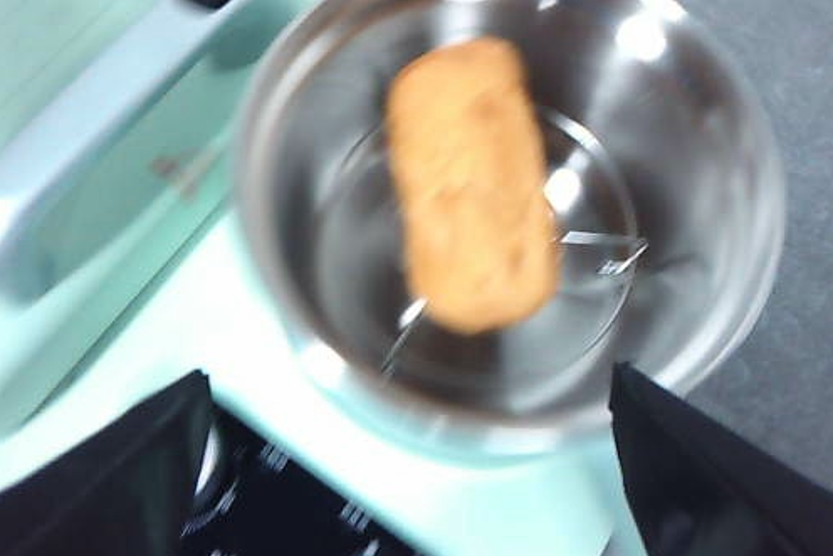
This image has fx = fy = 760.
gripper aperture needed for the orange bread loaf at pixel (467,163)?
around 0.044 m
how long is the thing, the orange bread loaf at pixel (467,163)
around 0.089 m
